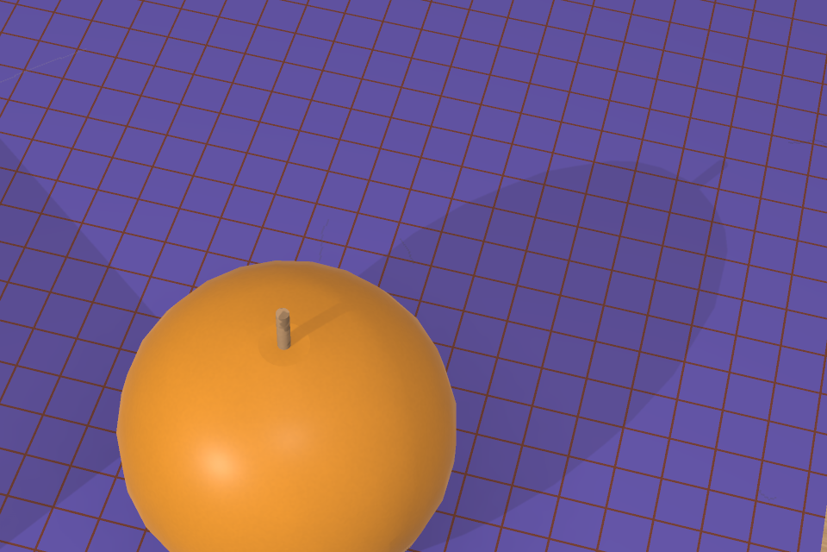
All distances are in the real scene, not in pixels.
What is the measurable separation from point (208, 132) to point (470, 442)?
10.7 centimetres

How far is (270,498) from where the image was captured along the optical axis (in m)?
0.316

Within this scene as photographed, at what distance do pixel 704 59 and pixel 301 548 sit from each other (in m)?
0.193

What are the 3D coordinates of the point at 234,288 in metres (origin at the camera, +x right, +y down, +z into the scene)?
(-0.034, 0.002, 0.334)

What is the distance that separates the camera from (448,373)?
39.3cm

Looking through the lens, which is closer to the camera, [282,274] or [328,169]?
[282,274]

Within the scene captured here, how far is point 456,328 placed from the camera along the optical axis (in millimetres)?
400

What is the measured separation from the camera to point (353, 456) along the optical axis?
318 mm

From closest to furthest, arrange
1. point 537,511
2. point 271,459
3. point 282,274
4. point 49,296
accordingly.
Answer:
point 271,459, point 282,274, point 537,511, point 49,296

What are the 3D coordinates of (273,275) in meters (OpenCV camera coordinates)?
(-0.027, 0.000, 0.337)

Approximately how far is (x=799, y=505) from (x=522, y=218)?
9.5 cm

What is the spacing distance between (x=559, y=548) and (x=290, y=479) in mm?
78

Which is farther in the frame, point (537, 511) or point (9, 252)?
point (9, 252)

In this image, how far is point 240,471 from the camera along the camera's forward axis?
316 mm

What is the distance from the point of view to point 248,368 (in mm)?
320

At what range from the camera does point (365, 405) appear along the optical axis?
1.051ft

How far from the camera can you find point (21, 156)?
425 mm

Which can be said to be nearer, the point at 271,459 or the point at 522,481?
the point at 271,459

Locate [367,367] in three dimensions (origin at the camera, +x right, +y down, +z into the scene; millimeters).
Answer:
(-9, 17, 323)

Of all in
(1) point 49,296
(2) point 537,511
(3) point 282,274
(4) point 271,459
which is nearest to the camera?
(4) point 271,459

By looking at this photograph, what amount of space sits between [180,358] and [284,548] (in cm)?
4.0

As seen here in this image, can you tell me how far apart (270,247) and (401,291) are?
33 mm

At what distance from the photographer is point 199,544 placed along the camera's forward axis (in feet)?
1.067
